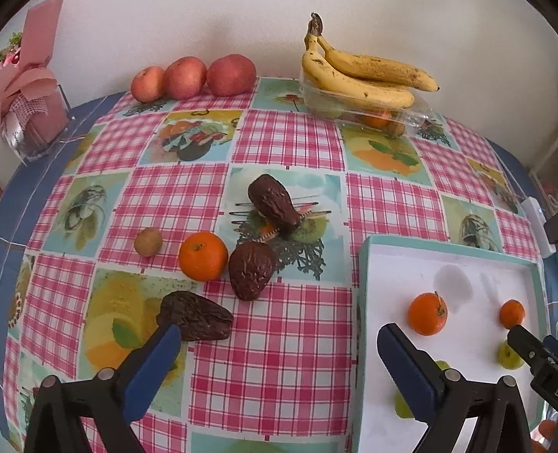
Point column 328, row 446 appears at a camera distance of 11.8 cm.
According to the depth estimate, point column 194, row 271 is 16.4 cm from the camera.
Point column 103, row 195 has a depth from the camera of 22.7 cm.
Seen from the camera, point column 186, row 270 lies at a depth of 16.5 cm.
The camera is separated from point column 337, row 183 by 23.9 cm.
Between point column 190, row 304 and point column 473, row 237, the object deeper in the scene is point column 473, row 237.
